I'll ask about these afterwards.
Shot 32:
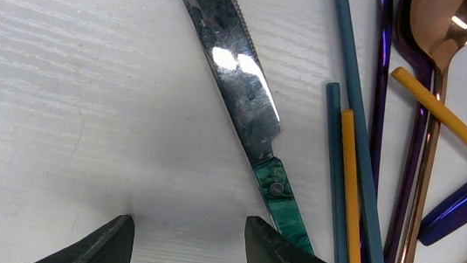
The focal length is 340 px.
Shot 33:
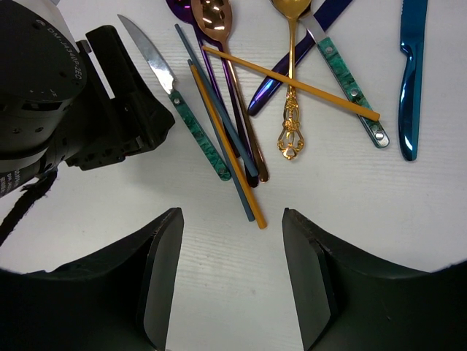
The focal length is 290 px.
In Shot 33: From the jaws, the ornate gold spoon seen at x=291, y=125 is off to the right as seen in the photo.
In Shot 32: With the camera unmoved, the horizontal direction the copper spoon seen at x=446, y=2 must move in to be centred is left.
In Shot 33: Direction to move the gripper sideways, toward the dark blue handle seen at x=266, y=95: right.
